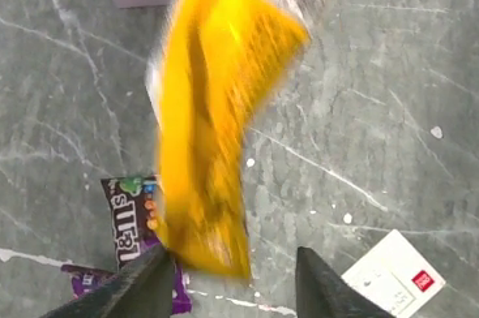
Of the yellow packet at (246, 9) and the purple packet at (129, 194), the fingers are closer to the yellow packet.
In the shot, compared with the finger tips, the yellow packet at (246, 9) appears higher.
